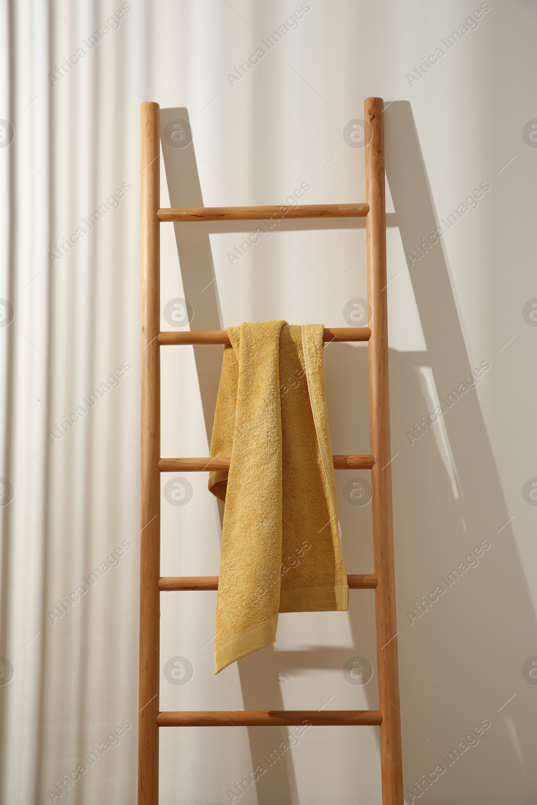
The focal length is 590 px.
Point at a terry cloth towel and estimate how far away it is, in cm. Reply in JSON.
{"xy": [274, 485], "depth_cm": 102.5}
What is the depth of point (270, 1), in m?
1.184
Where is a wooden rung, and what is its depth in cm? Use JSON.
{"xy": [271, 718], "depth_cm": 105.7}
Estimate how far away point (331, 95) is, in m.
1.183
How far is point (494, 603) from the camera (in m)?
1.173
